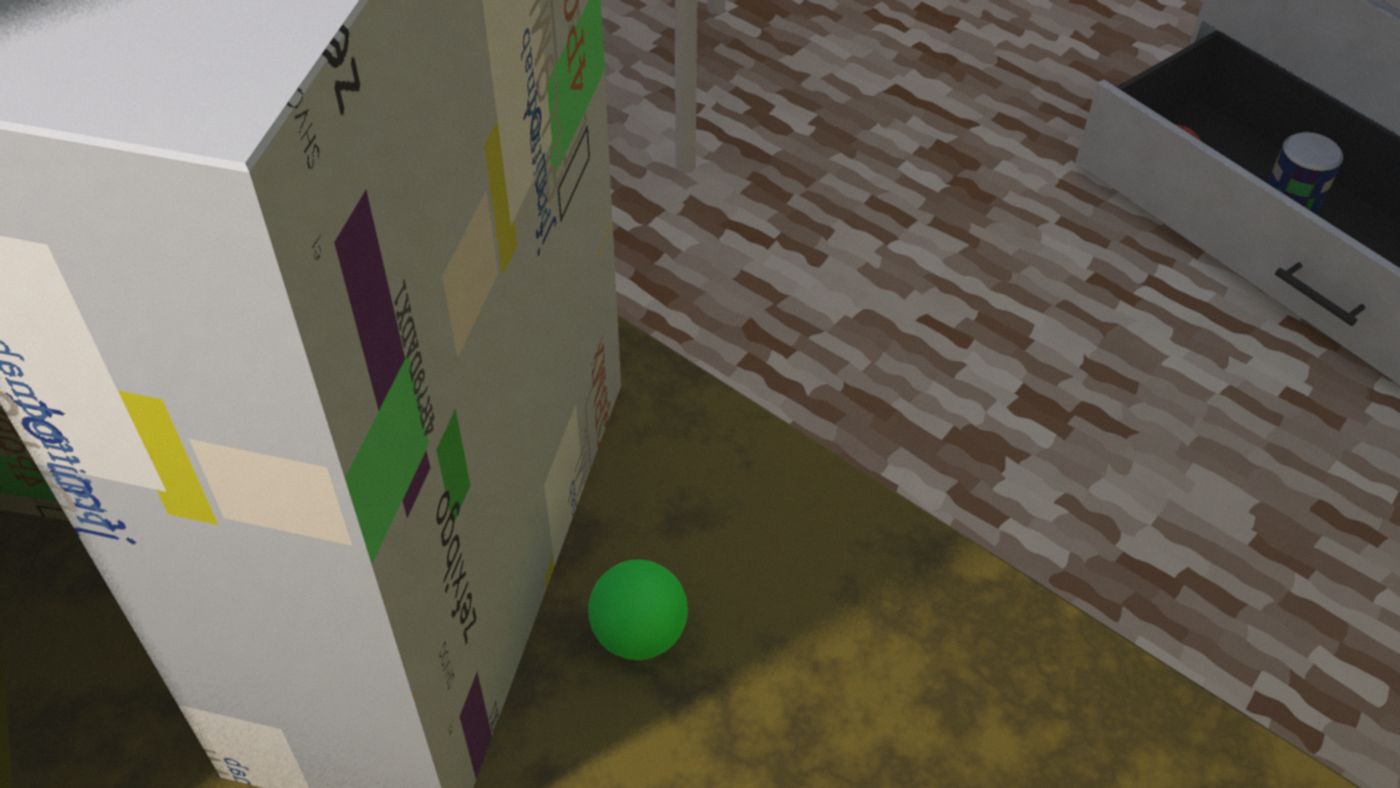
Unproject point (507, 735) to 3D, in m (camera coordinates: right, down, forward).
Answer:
(-0.052, 0.092, 0.371)

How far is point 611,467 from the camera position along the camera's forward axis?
0.431 meters

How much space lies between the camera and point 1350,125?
1824 mm

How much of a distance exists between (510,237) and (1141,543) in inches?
52.40

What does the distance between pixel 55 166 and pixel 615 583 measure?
0.686 feet

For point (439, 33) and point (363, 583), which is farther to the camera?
point (363, 583)

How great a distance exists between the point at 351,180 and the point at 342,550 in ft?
0.245

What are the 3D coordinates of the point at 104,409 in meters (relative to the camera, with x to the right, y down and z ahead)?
(-0.103, 0.003, 0.238)

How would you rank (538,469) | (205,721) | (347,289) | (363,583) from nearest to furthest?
(347,289), (363,583), (205,721), (538,469)

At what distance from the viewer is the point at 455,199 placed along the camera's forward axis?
0.264 metres

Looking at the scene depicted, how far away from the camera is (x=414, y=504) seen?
27.4 centimetres

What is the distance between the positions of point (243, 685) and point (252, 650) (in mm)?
20

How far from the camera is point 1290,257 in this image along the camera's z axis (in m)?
1.691

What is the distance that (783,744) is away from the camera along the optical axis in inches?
14.59

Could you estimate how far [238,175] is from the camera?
185 millimetres

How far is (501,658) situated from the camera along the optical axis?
1.196 ft

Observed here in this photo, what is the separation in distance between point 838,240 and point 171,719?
150.8 cm

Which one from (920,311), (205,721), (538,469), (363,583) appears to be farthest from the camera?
(920,311)

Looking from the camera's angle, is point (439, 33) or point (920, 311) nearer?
point (439, 33)

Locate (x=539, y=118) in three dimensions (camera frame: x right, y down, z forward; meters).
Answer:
(-0.036, -0.062, 0.308)

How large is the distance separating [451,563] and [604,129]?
12.8 cm

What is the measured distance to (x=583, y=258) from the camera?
0.371 m

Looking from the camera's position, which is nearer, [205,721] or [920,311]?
[205,721]
